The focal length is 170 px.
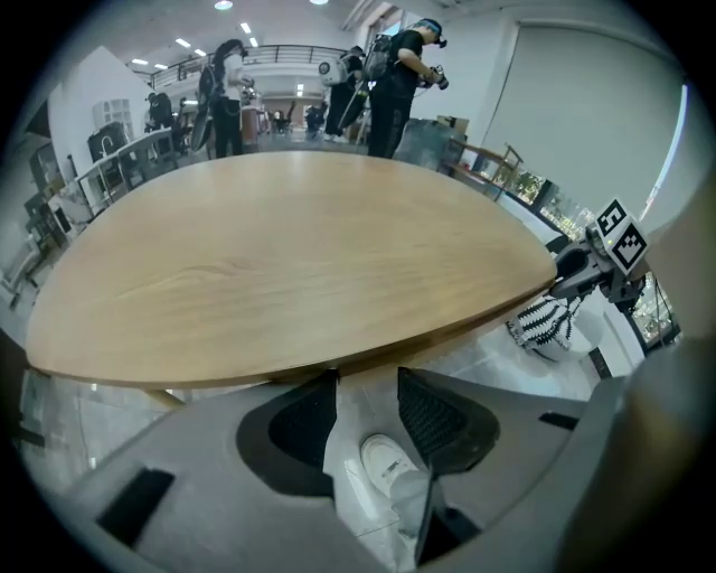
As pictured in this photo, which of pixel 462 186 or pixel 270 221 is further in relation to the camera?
pixel 462 186

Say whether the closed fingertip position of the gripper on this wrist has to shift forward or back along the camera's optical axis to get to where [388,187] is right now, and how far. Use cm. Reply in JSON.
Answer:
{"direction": "forward", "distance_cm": 10.6}

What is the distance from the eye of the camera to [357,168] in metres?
0.27

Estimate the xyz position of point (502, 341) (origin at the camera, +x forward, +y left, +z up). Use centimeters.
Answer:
(61.8, -61.9, -24.7)

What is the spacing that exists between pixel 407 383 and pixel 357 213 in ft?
0.45

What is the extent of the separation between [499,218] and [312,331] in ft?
1.20

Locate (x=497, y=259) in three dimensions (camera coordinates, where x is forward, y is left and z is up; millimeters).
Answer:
(142, -131, 28)

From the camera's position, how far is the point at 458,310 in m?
0.09

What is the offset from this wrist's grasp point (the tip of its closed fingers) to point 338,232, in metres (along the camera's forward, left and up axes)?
(0.011, 0.027, 0.094)

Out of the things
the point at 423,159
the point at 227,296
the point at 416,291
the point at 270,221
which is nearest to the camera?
the point at 227,296

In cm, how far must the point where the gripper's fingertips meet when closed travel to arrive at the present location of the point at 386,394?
41.8

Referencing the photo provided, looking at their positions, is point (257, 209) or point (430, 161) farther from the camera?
point (430, 161)

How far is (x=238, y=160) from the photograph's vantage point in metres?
0.26

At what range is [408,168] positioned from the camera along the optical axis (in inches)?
14.94

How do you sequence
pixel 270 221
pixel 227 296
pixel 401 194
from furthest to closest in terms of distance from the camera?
1. pixel 401 194
2. pixel 270 221
3. pixel 227 296

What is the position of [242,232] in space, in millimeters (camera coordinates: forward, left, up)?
(104, 88, 40)

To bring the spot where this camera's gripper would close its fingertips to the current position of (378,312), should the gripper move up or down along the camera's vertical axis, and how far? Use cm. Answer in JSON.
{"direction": "up", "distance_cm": 4.1}

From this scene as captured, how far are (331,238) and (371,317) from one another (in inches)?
2.54

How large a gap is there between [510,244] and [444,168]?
6.462ft

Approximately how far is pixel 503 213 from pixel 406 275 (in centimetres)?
39.8

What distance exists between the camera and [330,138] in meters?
2.34

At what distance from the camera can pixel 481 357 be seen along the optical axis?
55.4cm

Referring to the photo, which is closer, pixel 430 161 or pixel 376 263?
pixel 376 263

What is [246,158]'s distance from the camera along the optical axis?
0.892ft

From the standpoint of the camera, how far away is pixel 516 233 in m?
0.23

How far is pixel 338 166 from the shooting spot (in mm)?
263

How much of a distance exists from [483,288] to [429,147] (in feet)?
6.32
